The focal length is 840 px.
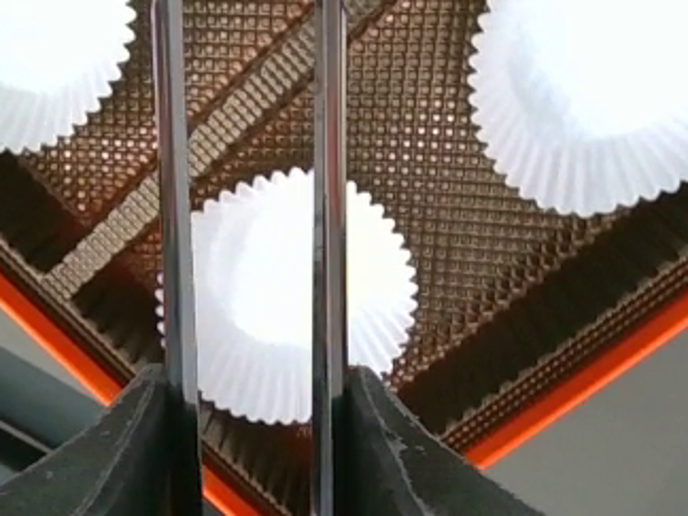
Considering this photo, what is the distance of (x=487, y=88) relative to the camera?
0.214 meters

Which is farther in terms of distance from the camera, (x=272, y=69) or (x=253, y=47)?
(x=253, y=47)

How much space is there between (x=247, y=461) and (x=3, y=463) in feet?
0.357

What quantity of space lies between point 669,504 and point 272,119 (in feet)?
0.600

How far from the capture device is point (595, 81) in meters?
0.213

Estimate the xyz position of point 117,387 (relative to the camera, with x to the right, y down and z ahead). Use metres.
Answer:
(-0.060, 0.035, 0.218)

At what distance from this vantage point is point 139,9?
218 mm

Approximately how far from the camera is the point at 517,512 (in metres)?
0.085

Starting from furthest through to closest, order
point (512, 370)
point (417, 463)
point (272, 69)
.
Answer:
point (512, 370) → point (272, 69) → point (417, 463)

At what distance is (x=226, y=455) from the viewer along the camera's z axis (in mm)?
233

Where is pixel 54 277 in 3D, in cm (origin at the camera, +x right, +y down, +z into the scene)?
(-7.7, 0.5, 21.5)

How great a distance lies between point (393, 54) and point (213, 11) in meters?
0.051

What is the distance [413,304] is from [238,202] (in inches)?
2.19

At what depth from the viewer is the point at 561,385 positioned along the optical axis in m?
0.213

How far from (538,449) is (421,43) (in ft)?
0.450

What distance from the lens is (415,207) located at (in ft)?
0.805

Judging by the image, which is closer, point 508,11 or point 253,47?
point 508,11

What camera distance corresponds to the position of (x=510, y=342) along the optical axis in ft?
0.775

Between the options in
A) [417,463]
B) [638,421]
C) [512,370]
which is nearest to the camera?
[417,463]

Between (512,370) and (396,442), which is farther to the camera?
(512,370)

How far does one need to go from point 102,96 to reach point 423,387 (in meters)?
0.127

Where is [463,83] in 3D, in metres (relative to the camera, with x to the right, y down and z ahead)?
(0.033, -0.048, 0.234)

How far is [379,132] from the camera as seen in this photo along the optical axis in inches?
9.40
